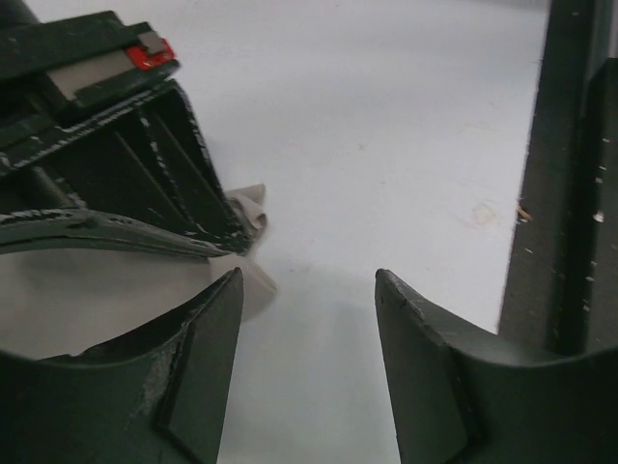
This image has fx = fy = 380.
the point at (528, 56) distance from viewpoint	21.9 cm
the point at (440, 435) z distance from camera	7.3 cm
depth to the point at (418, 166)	20.2 cm
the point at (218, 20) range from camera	25.1 cm
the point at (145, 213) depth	13.8 cm
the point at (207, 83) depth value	23.5 cm
